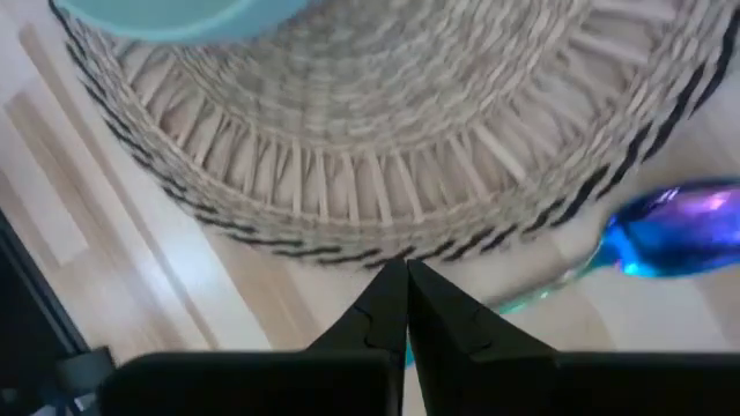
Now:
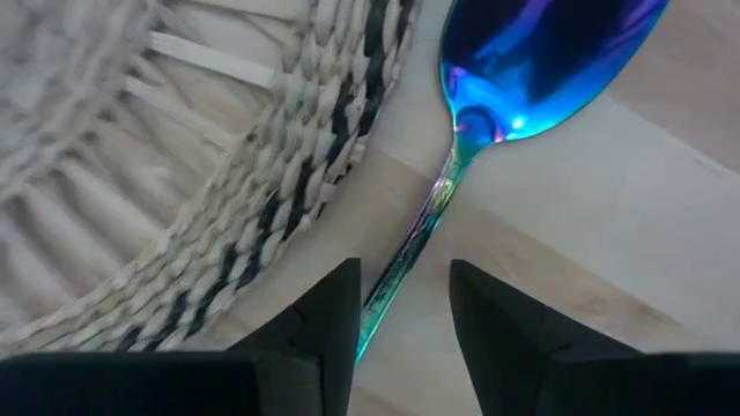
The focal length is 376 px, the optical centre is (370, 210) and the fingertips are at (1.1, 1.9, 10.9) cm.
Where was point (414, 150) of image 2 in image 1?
[570, 245]
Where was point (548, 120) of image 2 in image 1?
[648, 273]
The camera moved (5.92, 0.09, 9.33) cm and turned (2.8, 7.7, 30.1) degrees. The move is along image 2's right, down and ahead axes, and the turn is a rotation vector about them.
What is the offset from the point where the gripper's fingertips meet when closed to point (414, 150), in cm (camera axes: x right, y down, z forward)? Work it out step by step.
Match in image 1: (570, 245)
Lens distortion: small
Corrected for the turn = (570, 245) rotated by (-2.8, -7.7, -30.1) degrees = (507, 174)
Parallax in x = 507 − 414 = 93 px
Pixels from centre = 507 − 370 = 137 px
Depth = (focal length × move right − pixels from centre × move ahead) ÷ parallax = (376 × 5.92 − 137 × 9.33) ÷ 93 = (2225.92 − 1278.21) ÷ 93 = 947.71 ÷ 93 = 10.2 cm
Right of the camera = (x − centre x) × depth ÷ focal length = (414 − 370) × 10.2 ÷ 376 = 1.2 cm
Down from the camera = (y − centre y) × depth ÷ focal length = (150 − 210) × 10.2 ÷ 376 = -1.6 cm
Offset = (right, down, depth) − fingertips = (1.2, -1.6, 10.2) − (1.1, 1.9, 10.9) = (0.1, -3.5, -0.7) cm
Between the fingers? no
